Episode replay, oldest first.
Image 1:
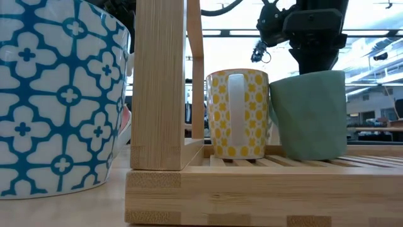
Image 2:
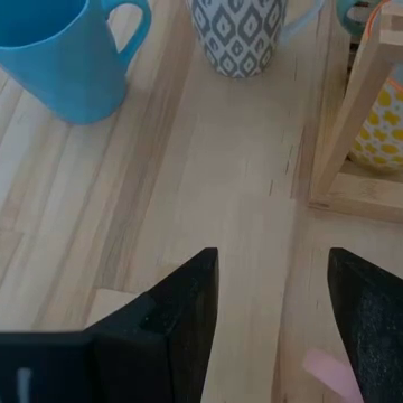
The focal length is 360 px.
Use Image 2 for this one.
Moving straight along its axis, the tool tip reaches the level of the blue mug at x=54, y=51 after 15 cm.
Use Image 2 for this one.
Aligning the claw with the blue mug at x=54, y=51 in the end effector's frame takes 13 cm to the left and 7 cm up.
